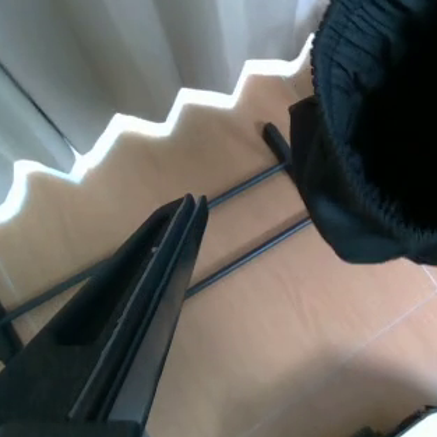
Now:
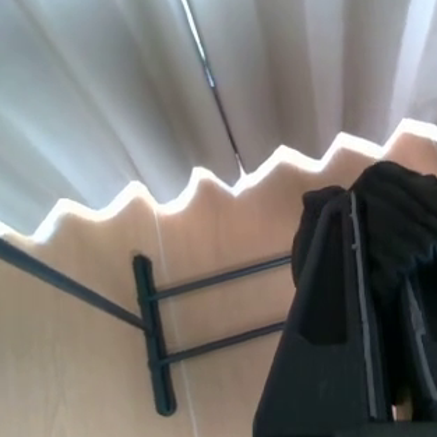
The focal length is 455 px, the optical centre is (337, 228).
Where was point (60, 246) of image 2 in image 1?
out of view
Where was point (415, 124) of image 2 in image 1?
[260, 64]
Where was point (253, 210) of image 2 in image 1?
[101, 191]
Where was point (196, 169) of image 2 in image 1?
[18, 164]
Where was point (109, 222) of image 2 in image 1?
out of view
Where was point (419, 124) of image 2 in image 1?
[264, 63]
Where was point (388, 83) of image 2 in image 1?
[214, 19]
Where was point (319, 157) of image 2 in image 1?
[163, 119]
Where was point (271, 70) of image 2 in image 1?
[66, 23]
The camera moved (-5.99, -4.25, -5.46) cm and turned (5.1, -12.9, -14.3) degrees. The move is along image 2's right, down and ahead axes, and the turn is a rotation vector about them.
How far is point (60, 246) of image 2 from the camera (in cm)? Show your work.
Match in image 1: out of view, so can't triangulate
Estimated depth ≈ 126.6 cm
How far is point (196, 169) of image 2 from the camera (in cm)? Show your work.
Match in image 1: (18, 164)
Lens distortion: too large to triangulate
Estimated depth ≈ 129.5 cm
